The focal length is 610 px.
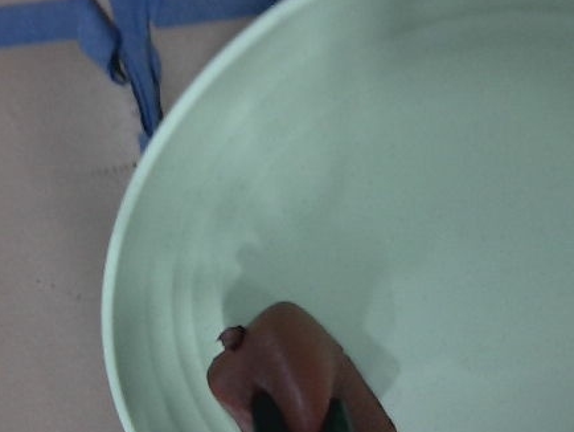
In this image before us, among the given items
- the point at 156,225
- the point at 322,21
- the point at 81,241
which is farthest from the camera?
the point at 81,241

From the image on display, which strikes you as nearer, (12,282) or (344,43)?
(344,43)

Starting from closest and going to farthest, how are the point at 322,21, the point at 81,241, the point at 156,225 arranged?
the point at 322,21
the point at 156,225
the point at 81,241

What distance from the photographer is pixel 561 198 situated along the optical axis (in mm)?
162

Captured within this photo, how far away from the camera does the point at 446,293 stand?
0.174 meters

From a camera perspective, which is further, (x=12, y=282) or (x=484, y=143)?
(x=12, y=282)

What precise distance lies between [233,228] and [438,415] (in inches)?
3.36

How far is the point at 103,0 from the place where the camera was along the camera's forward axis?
0.151m

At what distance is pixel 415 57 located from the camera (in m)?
0.147

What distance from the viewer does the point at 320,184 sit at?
16.3 cm

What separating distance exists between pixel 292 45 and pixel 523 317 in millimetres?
100

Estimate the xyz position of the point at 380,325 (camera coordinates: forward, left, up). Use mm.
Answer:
(179, -27, -32)

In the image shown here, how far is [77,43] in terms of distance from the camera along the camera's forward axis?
15.6cm

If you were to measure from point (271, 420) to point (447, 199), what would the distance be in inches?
2.85

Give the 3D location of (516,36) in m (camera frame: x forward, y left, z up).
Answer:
(0.143, -0.052, 0.041)

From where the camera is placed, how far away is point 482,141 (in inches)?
6.20

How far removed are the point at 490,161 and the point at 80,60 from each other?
0.356ft

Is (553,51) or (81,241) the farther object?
(81,241)

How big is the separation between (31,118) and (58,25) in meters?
0.027

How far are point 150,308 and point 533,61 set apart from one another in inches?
4.52

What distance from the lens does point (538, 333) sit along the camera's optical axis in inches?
6.97

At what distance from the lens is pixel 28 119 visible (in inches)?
6.46

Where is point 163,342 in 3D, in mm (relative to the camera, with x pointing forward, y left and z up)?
(174, 36, -36)
